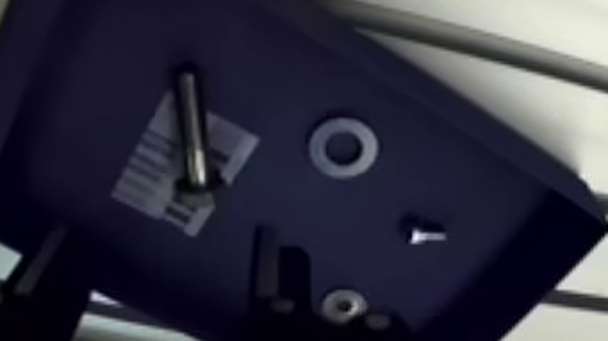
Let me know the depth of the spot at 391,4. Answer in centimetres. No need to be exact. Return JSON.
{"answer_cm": 22}

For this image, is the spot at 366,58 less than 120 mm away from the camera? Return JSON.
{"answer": false}

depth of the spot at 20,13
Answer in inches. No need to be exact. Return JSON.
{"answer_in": 7}

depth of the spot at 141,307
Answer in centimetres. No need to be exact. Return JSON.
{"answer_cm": 25}

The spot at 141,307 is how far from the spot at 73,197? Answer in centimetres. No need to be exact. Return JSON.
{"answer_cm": 5}

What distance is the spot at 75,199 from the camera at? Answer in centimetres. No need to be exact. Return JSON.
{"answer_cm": 25}

